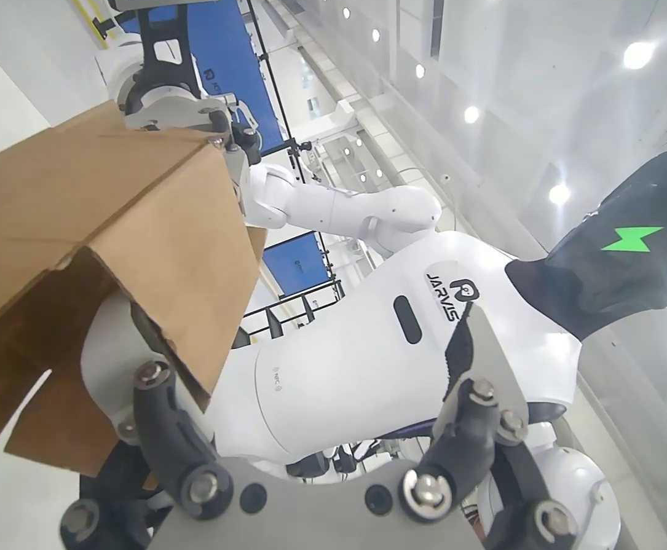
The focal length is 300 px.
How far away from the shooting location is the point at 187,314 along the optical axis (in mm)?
104

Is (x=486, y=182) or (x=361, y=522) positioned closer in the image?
(x=361, y=522)

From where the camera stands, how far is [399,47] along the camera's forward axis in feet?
17.346

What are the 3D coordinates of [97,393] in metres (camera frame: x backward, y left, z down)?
(-0.072, 0.063, 0.032)

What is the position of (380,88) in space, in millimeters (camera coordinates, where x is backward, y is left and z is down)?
(-6122, -960, -3780)

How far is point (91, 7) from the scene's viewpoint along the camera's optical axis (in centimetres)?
194.9

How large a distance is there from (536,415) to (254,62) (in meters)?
3.221

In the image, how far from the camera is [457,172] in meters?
5.314

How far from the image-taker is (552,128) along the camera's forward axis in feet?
12.436

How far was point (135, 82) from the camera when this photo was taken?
0.213 m

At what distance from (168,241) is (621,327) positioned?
505.3 cm

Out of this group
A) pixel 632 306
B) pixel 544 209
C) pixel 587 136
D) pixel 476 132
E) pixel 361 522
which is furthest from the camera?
pixel 476 132

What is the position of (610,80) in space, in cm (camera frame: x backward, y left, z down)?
(-310.8, -299.0, -210.6)

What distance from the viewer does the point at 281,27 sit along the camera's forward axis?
5.786 m

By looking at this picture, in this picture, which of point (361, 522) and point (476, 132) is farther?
point (476, 132)

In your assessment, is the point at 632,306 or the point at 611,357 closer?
the point at 632,306

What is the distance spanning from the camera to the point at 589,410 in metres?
3.877

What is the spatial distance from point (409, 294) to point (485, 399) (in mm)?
323

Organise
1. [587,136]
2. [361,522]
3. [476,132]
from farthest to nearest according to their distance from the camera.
[476,132]
[587,136]
[361,522]

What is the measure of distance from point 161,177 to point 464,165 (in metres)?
5.819

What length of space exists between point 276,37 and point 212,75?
4.122m

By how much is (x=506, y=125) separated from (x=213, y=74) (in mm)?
3937

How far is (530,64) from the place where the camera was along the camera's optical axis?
372.8 centimetres
